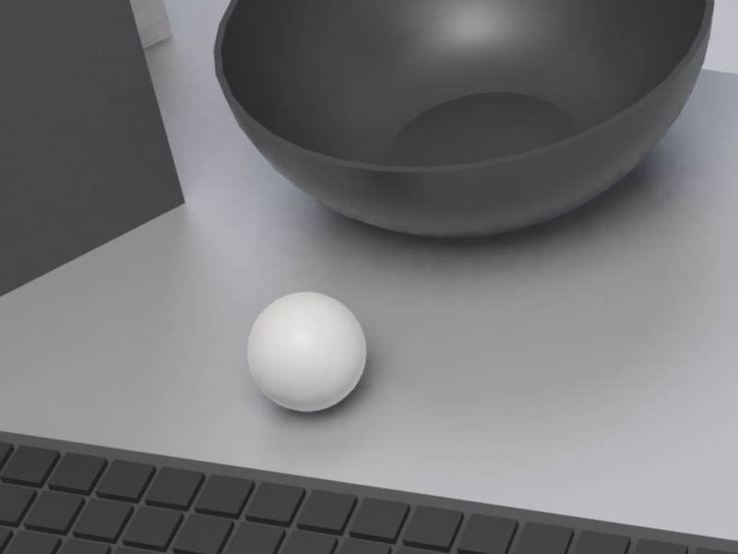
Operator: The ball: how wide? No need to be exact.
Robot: I'd estimate 42 mm.
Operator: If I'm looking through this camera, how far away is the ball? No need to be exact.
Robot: Depth: 794 mm.
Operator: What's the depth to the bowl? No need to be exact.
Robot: Roughly 945 mm.
